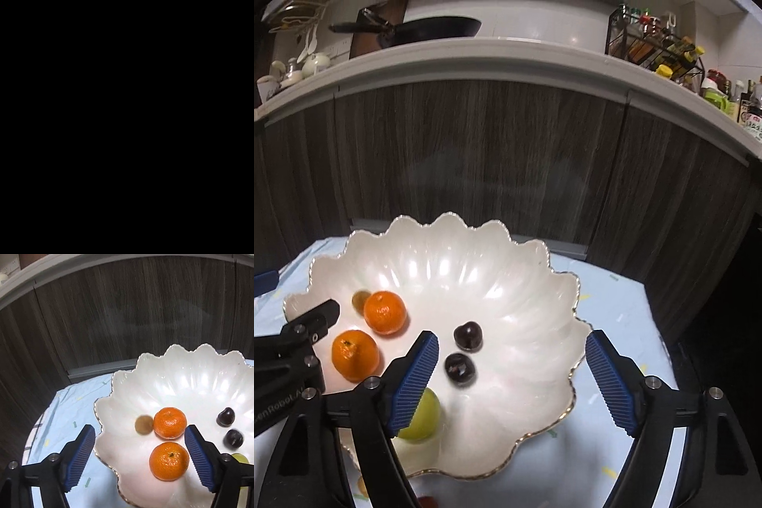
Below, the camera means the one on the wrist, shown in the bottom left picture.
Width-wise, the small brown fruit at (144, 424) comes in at 26 mm.
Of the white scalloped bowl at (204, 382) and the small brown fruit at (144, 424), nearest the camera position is the small brown fruit.
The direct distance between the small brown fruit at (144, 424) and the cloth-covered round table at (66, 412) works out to 165 mm.
